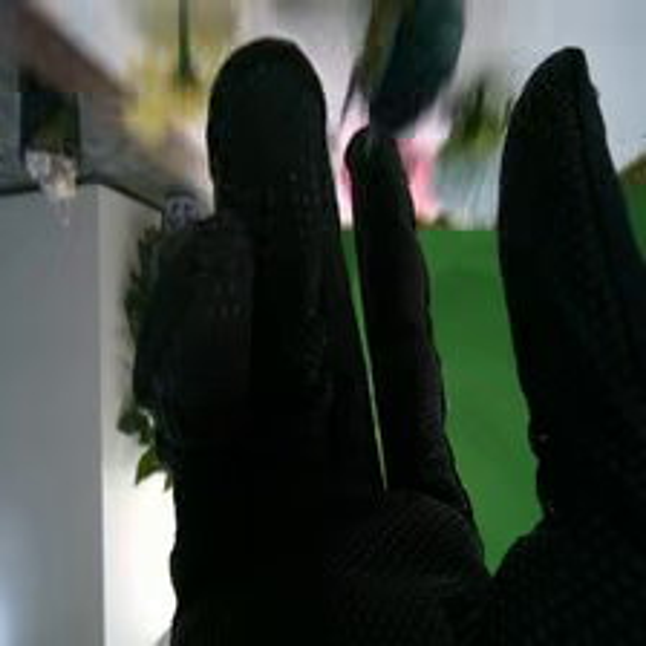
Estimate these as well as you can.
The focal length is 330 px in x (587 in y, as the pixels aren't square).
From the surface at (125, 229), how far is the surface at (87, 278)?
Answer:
1.2 feet
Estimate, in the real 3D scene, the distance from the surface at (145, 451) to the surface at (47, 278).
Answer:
3.5 feet
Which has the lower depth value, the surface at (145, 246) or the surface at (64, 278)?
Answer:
the surface at (64, 278)
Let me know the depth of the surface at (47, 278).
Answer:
8.0 feet
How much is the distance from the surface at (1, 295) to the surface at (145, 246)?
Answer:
3.3 feet
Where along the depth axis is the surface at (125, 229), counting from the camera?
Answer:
8.6 feet
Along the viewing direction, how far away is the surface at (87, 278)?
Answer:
8.0 feet
